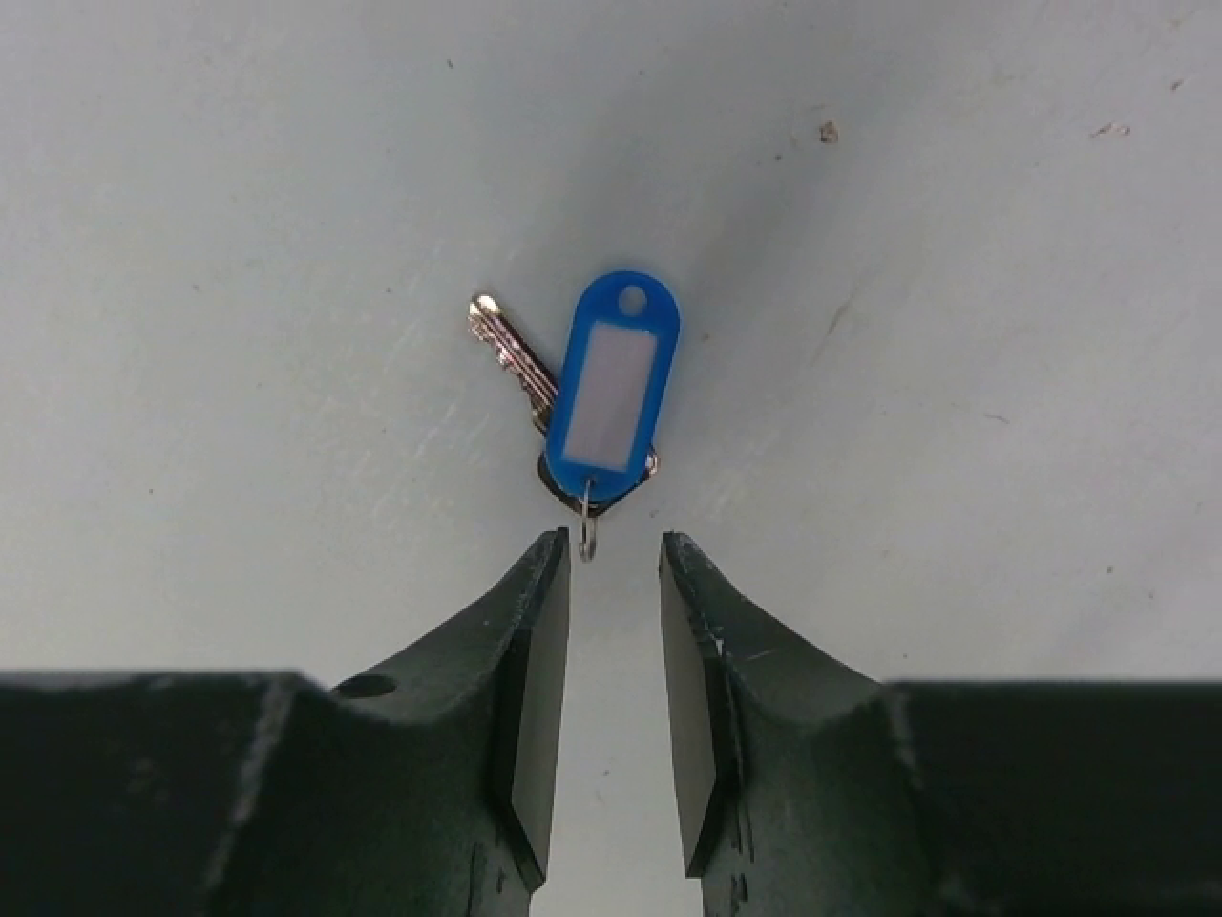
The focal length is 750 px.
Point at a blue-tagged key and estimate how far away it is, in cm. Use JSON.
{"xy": [625, 323], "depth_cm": 15.5}
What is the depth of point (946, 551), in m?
0.177
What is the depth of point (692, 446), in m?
0.165
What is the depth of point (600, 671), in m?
0.181
